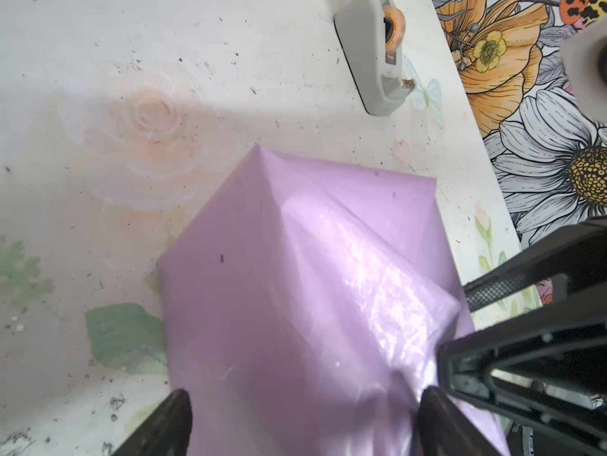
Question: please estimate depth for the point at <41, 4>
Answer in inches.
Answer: 7.0

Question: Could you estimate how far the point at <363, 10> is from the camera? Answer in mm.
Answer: 330

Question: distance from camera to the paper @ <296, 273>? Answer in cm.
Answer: 8.2

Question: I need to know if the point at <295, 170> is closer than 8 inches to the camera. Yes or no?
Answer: Yes.

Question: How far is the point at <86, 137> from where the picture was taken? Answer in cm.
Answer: 17.4

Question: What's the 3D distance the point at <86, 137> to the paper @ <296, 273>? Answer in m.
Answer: 0.163

